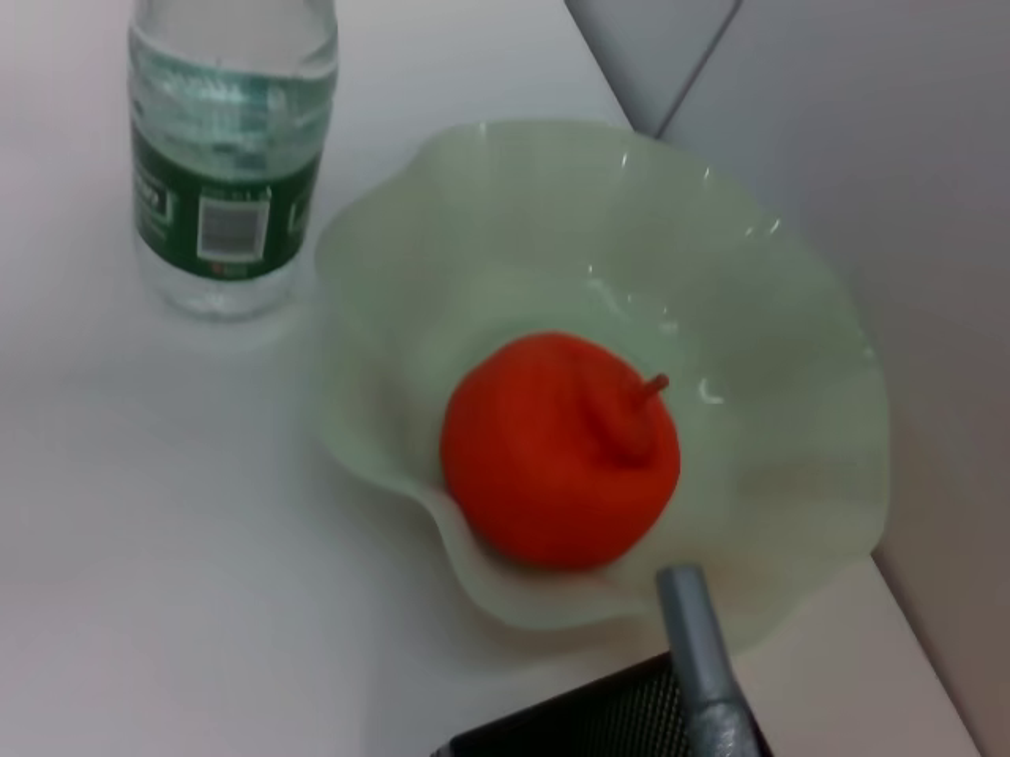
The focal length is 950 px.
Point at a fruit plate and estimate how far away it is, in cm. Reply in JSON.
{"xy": [594, 232], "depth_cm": 40.3}
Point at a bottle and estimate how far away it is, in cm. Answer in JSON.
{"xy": [232, 78], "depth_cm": 26.3}
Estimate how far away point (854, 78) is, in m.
0.371
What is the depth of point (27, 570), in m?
0.293
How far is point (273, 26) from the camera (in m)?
0.254
